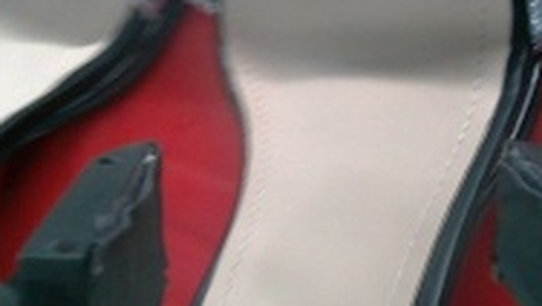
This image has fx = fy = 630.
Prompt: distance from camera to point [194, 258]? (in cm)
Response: 17.3 cm

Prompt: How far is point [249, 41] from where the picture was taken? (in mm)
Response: 169 mm

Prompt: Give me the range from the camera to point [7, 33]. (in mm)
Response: 225 mm

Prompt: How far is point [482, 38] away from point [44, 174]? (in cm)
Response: 15.4 cm

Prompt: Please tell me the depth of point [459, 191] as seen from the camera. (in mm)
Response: 128 mm

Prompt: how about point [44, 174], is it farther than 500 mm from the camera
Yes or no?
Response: no

